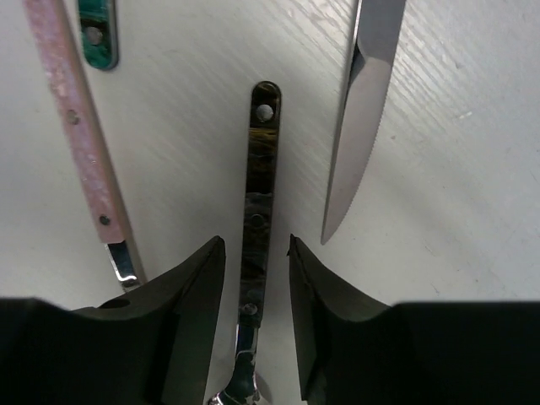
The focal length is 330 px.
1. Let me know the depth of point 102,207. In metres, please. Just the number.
0.151
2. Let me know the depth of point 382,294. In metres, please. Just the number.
0.166
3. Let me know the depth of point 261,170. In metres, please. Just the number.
0.139
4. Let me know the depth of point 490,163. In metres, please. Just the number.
0.139
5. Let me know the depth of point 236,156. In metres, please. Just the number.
0.144
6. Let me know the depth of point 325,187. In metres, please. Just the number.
0.147
